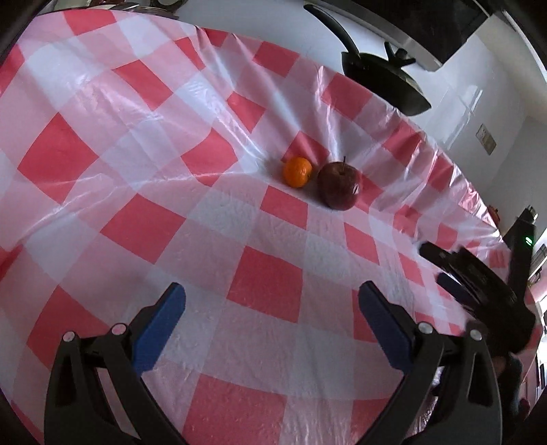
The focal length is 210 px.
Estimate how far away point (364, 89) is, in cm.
22.5
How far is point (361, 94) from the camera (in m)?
0.231
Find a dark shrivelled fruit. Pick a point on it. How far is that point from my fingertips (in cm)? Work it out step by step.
Where the fingertips would meet: at (272, 280), depth ≈ 13.1 cm
Dark shrivelled fruit: at (338, 184), depth ≈ 25.8 cm
Forward = object depth − fingertip depth = 25.8 − 13.1 = 12.7 cm
Right of the fingertips ≈ 8.6 cm
Down from the fingertips ≈ -8.7 cm
Straight-line distance = √(forward² + right² + down²) = √(12.7² + 8.6² + (-8.7)²) = 17.6 cm
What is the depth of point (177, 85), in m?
0.163
